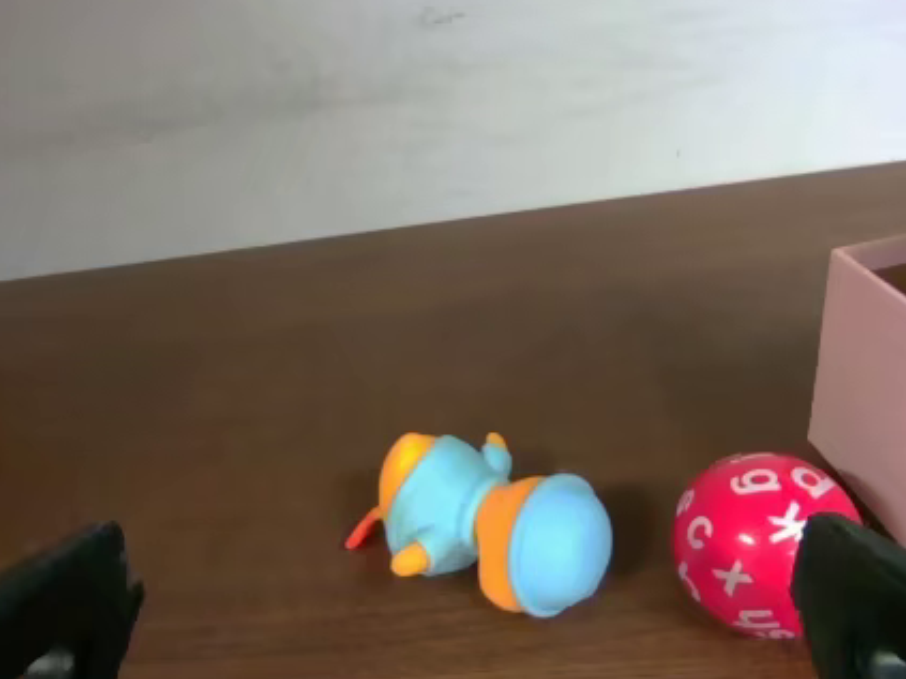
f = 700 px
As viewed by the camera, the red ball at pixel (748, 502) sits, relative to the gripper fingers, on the right.
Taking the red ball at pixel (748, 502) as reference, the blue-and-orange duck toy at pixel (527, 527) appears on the left side in the photo.
